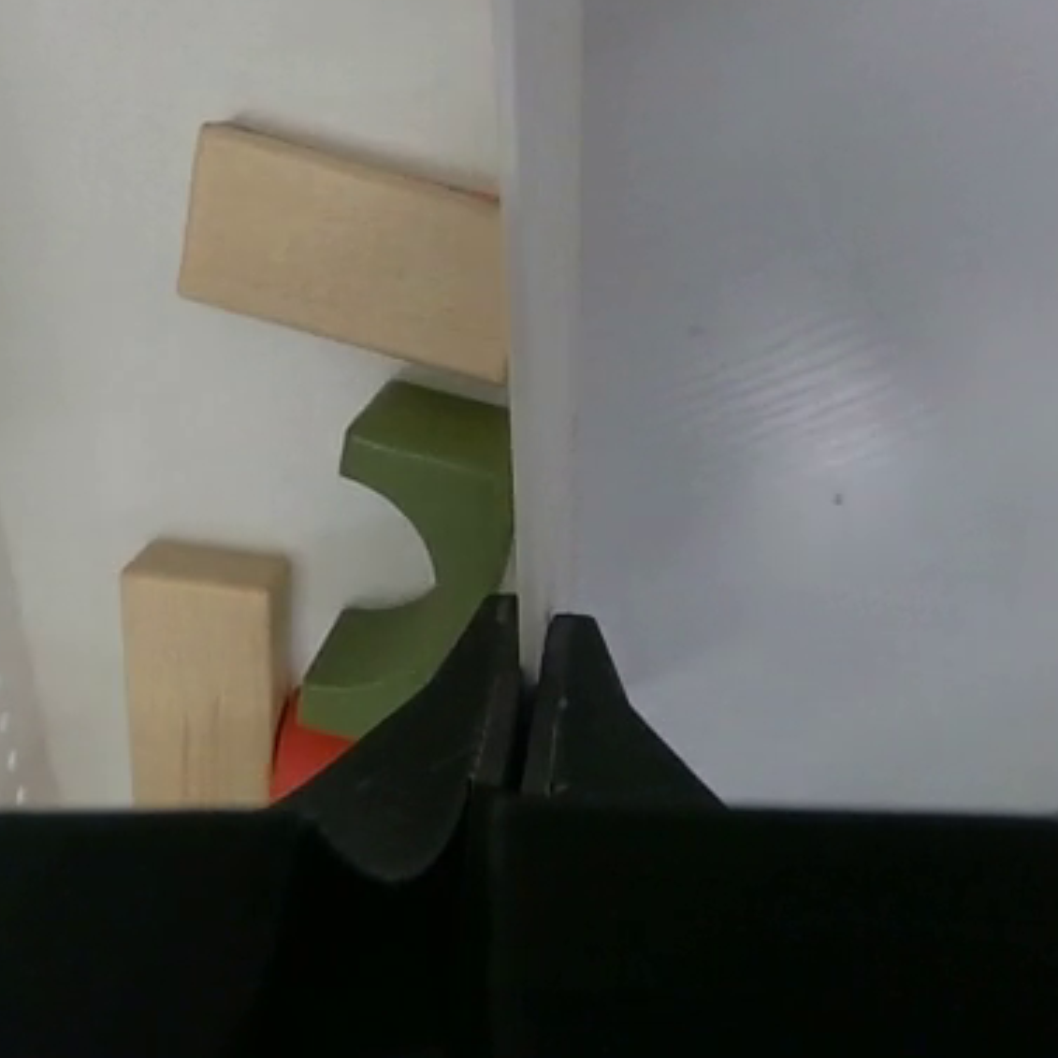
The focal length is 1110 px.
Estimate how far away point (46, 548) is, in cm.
20.7
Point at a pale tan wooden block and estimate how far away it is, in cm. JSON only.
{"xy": [307, 239], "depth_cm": 18.1}
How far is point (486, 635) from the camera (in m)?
0.129
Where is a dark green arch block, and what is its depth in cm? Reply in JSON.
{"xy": [430, 450], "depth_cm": 19.0}
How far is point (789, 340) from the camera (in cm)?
26.2
